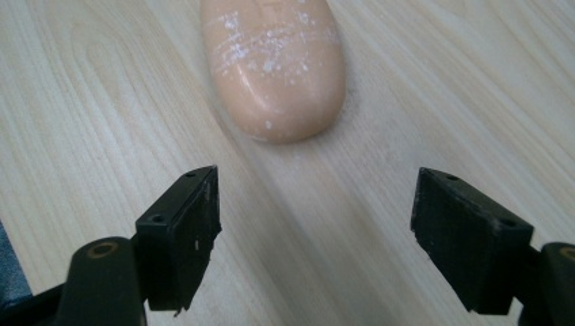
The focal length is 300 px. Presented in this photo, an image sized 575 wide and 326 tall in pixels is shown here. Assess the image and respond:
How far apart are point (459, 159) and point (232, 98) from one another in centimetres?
10.7

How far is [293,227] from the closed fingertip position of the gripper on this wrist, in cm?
3.0

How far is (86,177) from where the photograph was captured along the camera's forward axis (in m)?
0.138

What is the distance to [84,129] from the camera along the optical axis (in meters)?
0.143

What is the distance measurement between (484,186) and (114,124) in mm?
178

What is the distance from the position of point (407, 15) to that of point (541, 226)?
118 mm

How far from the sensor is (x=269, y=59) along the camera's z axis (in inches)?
4.59

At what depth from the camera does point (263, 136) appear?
12.2 centimetres

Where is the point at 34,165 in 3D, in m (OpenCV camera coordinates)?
(-0.121, 0.001, 0.140)

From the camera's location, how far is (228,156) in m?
0.139

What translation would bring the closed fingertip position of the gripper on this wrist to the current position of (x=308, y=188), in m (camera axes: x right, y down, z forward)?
(0.001, 0.005, 0.023)

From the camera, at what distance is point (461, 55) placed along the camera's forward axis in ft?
0.480

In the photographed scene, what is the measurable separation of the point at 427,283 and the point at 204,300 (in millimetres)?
97

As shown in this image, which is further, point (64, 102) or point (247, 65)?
point (64, 102)

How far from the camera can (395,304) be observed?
125mm

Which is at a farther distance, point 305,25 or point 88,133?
point 88,133

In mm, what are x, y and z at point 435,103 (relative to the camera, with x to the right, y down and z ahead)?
(72, -28, 142)

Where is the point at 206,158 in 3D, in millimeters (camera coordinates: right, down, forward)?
(-38, -2, 139)

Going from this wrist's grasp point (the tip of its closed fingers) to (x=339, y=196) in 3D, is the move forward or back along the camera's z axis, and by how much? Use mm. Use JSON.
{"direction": "forward", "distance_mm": 22}

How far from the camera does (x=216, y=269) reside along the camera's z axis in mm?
129

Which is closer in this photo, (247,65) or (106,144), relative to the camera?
(247,65)

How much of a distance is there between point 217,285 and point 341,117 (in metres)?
0.095

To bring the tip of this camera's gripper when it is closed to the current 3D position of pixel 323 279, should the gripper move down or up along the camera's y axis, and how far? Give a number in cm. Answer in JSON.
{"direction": "down", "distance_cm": 4.4}

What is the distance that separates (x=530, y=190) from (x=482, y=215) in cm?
9.4

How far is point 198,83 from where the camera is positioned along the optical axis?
0.480 feet
